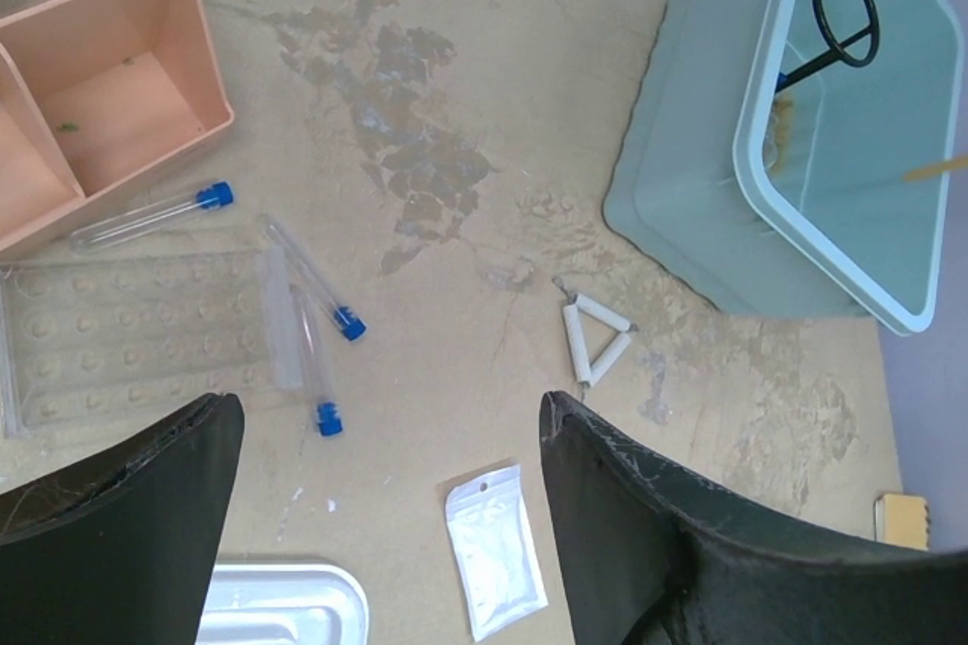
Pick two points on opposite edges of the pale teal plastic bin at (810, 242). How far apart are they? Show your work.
Real size ≈ 23.4 cm
Edges: (638, 101), (951, 138)
Apparent size = √((951 − 638)² + (138 − 101)²) = 315 px
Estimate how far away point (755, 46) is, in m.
0.404
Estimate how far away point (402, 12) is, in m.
0.432
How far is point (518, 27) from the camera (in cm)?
48.1
